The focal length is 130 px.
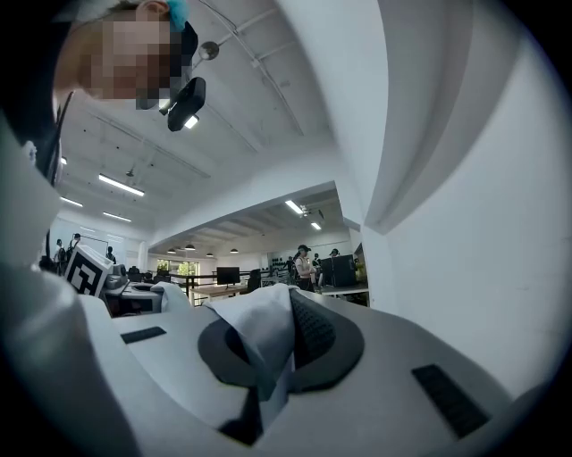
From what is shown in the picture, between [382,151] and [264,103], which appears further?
[264,103]

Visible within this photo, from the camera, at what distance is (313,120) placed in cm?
172.4

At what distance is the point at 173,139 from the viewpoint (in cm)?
182.5

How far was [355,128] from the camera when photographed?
590 millimetres

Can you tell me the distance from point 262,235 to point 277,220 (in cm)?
97.9

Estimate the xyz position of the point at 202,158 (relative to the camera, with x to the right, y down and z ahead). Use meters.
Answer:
(-1.838, -1.442, 2.473)

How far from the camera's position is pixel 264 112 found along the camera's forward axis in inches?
67.54

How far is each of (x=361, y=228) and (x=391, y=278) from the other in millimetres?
562

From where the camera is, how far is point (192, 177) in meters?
3.143

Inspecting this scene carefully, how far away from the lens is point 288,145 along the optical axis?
6.790ft

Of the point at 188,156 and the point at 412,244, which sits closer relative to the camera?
the point at 412,244

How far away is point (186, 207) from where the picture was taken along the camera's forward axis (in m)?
3.208

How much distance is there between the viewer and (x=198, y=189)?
3082 mm

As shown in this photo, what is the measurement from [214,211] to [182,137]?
1.580 m

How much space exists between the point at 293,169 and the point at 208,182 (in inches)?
88.35

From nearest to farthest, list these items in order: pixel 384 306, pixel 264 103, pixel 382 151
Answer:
1. pixel 382 151
2. pixel 384 306
3. pixel 264 103

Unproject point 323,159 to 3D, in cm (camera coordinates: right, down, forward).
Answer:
(50.3, -91.1, 173.3)

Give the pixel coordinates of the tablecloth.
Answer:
[256,344]
